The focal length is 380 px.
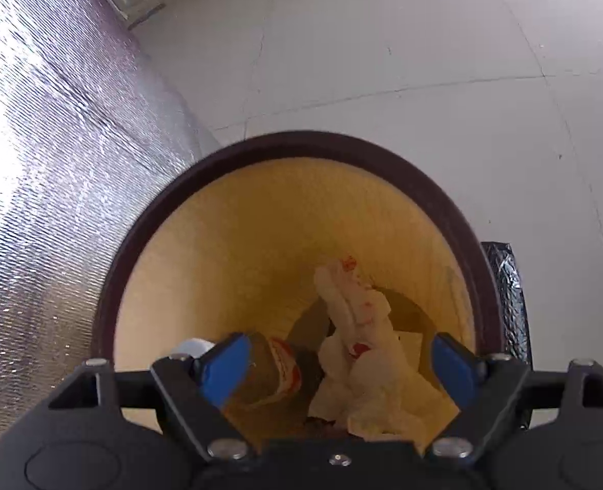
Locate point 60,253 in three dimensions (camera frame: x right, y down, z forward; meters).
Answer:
(-0.217, 0.008, 0.294)

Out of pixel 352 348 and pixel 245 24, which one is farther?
pixel 245 24

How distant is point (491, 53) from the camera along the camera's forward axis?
825 mm

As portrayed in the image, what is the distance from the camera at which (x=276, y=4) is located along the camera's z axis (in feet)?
4.04

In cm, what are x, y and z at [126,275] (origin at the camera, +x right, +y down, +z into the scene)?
(-12.8, 2.2, 25.8)

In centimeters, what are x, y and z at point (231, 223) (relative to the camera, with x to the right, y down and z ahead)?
(-5.3, -1.7, 29.0)

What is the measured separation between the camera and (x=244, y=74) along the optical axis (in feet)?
3.64

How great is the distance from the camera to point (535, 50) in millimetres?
783

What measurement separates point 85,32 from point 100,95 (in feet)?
0.28

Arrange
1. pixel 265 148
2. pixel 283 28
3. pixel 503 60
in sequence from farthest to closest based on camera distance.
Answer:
pixel 283 28, pixel 503 60, pixel 265 148

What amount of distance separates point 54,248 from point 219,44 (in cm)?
120.8

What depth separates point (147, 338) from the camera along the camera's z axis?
26.7 centimetres

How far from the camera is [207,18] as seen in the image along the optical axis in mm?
1374

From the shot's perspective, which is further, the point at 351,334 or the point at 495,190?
the point at 495,190

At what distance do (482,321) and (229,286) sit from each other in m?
0.22

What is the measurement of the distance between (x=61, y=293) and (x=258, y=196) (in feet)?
0.66

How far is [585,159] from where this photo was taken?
0.64m

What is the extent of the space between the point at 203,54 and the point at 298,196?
1.24 metres

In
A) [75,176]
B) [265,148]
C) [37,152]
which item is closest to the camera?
[265,148]

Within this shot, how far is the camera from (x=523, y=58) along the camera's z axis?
78.7 centimetres

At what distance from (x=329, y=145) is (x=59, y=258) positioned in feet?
0.83

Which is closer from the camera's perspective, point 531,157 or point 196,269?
point 196,269

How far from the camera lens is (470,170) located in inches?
28.75
